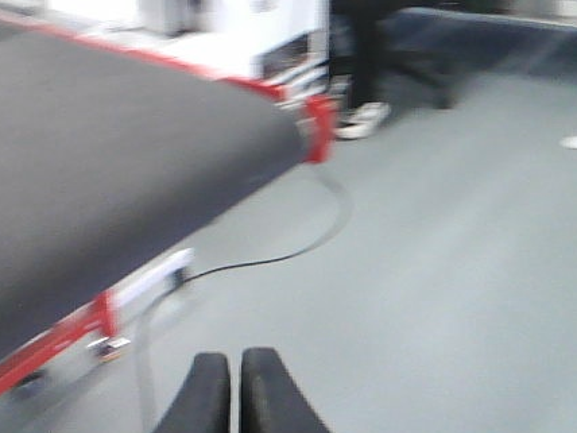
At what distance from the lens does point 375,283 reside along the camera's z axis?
1862 millimetres

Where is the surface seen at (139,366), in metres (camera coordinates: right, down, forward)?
(-0.358, 0.361, 1.574)

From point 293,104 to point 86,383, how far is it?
0.965 m

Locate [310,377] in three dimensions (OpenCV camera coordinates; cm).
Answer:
(5.2, 37.6, 156.0)

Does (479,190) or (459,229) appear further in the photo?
(479,190)

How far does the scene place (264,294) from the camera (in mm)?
1822

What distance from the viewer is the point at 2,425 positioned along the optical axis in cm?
141.3

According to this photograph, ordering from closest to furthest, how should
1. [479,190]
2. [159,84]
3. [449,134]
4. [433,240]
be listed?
[159,84] < [433,240] < [479,190] < [449,134]

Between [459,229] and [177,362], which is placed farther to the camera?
[459,229]

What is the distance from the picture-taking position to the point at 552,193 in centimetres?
225.9

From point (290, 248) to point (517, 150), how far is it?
103.1 cm

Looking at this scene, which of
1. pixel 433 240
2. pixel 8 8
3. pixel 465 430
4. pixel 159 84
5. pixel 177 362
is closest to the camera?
pixel 159 84

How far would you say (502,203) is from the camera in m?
2.215

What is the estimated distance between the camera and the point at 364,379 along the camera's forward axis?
155.2cm

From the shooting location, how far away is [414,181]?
2.347 m

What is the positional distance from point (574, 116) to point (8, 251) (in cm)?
261.0

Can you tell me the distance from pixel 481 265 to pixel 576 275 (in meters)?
0.239

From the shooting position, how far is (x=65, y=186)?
27.10 inches

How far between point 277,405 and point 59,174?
0.670m

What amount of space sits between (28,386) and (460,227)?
1320mm

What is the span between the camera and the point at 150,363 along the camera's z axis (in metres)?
1.580

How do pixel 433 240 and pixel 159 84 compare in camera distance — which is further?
pixel 433 240

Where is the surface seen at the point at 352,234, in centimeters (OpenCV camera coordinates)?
(19.7, 5.5, 207.5)
